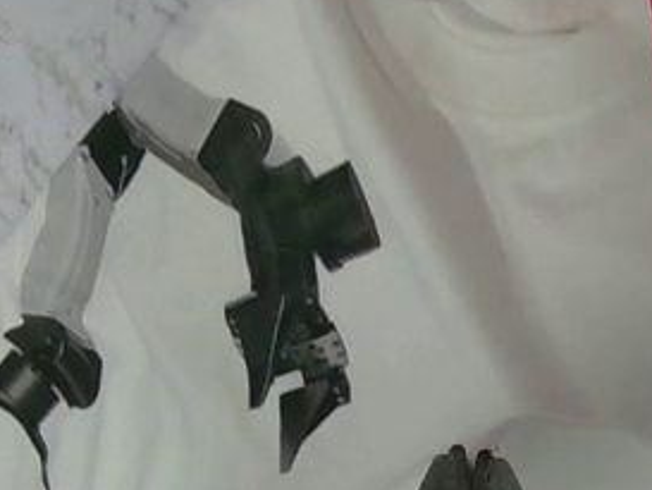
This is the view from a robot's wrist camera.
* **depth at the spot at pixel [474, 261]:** 13.7 inches
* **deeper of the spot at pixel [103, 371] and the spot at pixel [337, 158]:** the spot at pixel [103, 371]
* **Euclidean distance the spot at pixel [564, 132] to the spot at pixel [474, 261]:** 2.3 inches
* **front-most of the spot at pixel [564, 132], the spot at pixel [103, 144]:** the spot at pixel [564, 132]
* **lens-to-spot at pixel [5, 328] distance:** 20.9 inches
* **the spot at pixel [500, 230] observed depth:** 13.4 inches
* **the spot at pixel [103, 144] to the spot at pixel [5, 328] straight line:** 5.2 inches
